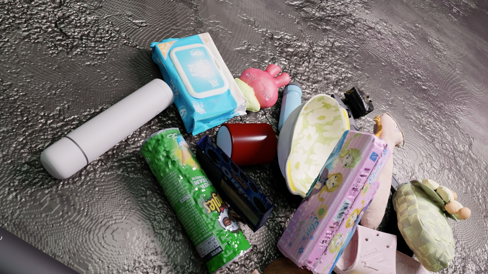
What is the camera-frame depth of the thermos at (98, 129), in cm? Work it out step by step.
Opposite edges: (46, 170), (170, 88)
Actual span across the view ≈ 23.2 cm
Apparent span = √((170 - 46)² + (170 - 88)²) = 149 px
Focal length ≈ 350 px
Depth = focal length · actual span / apparent span = 350 · 23.2 / 149 = 54.5 cm
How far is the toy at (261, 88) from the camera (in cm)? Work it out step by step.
Opposite edges: (241, 72), (276, 102)
Actual span across the view ≈ 9.1 cm
Apparent span = √((276 - 241)² + (102 - 72)²) = 46 px
Depth = focal length · actual span / apparent span = 350 · 9.1 / 46 = 69.2 cm
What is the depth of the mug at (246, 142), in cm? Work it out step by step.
Opposite edges: (216, 143), (276, 143)
Actual span across the view ≈ 10.7 cm
Apparent span = 276 - 216 = 60 px
Depth = focal length · actual span / apparent span = 350 · 10.7 / 60 = 62.4 cm
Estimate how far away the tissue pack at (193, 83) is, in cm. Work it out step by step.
Opposite edges: (170, 38), (213, 127)
Actual span across the view ≈ 18.3 cm
Apparent span = √((213 - 170)² + (127 - 38)²) = 99 px
Depth = focal length · actual span / apparent span = 350 · 18.3 / 99 = 64.7 cm
